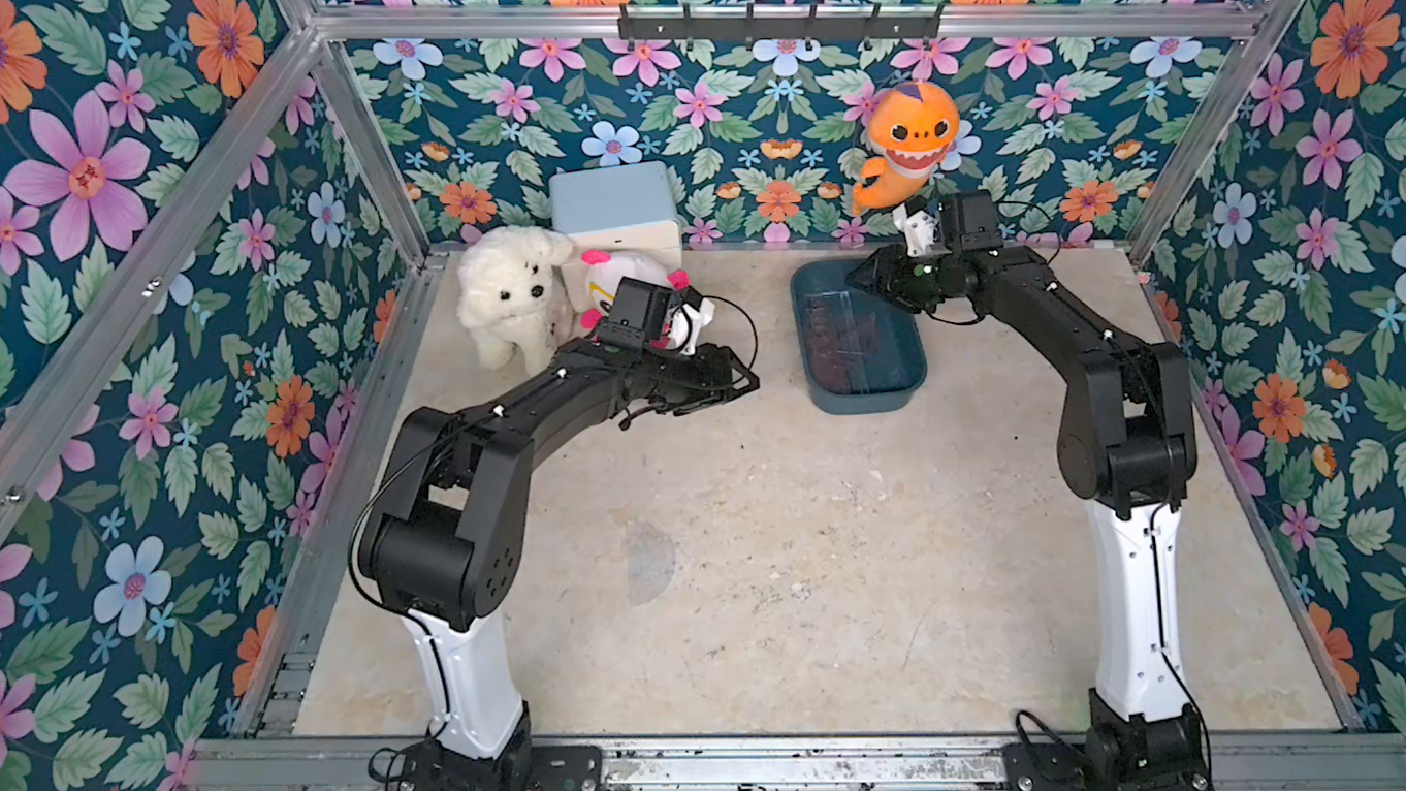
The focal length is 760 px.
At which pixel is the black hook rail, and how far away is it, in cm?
(812, 28), 93.9 cm
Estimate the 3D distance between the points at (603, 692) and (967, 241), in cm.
64.2
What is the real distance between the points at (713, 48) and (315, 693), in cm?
89.0
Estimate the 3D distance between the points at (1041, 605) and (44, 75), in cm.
108.7
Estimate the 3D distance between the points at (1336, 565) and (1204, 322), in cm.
36.3
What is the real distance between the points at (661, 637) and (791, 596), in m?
0.156
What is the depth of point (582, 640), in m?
0.852
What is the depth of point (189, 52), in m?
0.777
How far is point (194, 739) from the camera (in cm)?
78.3
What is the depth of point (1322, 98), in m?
0.884
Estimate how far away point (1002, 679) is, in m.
0.822
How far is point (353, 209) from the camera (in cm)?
109.6
